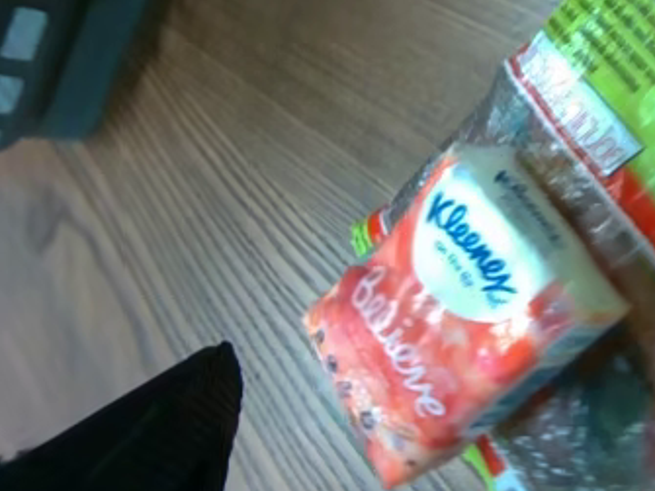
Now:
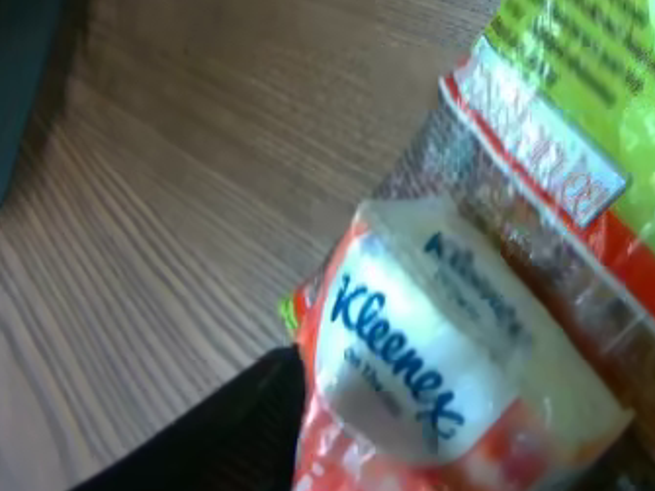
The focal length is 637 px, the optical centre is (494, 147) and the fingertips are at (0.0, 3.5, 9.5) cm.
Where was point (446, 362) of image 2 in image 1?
[508, 253]
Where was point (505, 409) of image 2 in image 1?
[546, 286]
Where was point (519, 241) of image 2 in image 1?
[557, 184]
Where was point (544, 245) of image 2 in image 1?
[576, 188]
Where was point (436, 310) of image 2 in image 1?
[504, 218]
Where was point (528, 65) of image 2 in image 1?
[576, 57]
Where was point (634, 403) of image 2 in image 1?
[632, 301]
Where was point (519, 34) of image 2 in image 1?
[570, 32]
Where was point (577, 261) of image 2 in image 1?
[599, 201]
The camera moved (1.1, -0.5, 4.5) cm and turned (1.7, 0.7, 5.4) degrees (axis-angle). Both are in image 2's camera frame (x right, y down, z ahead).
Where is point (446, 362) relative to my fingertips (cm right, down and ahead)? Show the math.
Match in image 1: (508, 253)
Lens distortion: small
Corrected for the turn = (508, 253) rotated by (-1.7, -0.7, -5.4) degrees = (511, 271)
Shift in y = 271 - 362 = -91 px
Pixels from centre = 271 - 147 = 124 px
Depth = (focal length * move down - pixels from centre * move ahead) / shift = (637 * (-0.5) - 124 * 4.5) / (-91) = (-318.5 - 558) / (-91) = -876.5 / (-91) = 9.6 cm
Right of the camera = (x - centre x) * depth / focal length = (446 - 494) * 9.6 / 637 = -0.7 cm
Down from the camera = (y - centre y) * depth / focal length = (362 - 147) * 9.6 / 637 = 3.2 cm
From the fingertips = (right, down, depth) - fingertips = (-0.7, 3.2, 9.6) - (0.0, 3.5, 9.5) = (-0.7, -0.3, 0.1) cm
Between the fingers? yes
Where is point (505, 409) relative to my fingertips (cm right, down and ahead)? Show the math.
Match in image 1: (546, 286)
Lens distortion: small
Corrected for the turn = (546, 286) rotated by (-1.7, -0.7, -5.4) degrees = (552, 301)
Shift in y = 301 - 409 = -108 px
Pixels from centre = 301 - 147 = 154 px
Depth = (focal length * move down - pixels from centre * move ahead) / shift = (637 * (-0.5) - 154 * 4.5) / (-108) = (-318.5 - 693) / (-108) = -1011.5 / (-108) = 9.4 cm
Right of the camera = (x - centre x) * depth / focal length = (505 - 494) * 9.4 / 637 = 0.2 cm
Down from the camera = (y - centre y) * depth / focal length = (409 - 147) * 9.4 / 637 = 3.9 cm
From the fingertips = (right, down, depth) - fingertips = (0.2, 3.9, 9.4) - (0.0, 3.5, 9.5) = (0.2, 0.4, -0.1) cm
Between the fingers? yes
